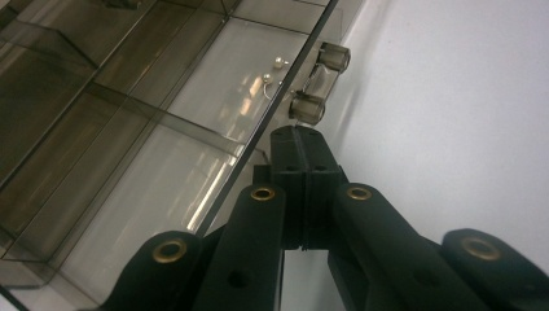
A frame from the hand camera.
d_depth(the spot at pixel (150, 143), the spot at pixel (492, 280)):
83 millimeters.
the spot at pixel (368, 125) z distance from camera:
114 millimeters.
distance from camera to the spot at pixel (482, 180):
96 millimeters.
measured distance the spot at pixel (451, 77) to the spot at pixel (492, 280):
93 millimeters.
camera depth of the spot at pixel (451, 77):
115 millimeters.
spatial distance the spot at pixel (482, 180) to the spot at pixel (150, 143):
136 millimeters.
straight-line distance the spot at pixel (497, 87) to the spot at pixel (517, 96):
7 millimeters.
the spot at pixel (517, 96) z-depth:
106 millimeters.
